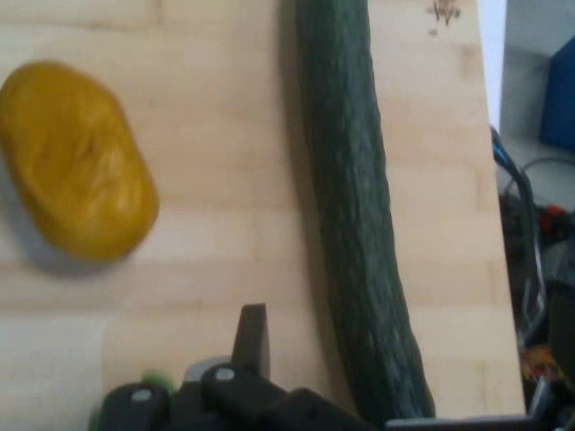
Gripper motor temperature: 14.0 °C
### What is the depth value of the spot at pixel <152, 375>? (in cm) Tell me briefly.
About 27.4 cm from the camera.

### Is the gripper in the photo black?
Yes, it's black.

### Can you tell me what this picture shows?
A long dark green cucumber and a rounded yellow-brown item lie on a light wooden surface, with part of a black gripper at the bottom edge.

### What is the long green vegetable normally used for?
Eating, often in salads.

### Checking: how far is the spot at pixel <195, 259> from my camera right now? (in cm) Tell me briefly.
The spot at pixel <195, 259> sits about 28.9 cm away.

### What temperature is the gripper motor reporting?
The gripper motor is reporting 14.0 °C.

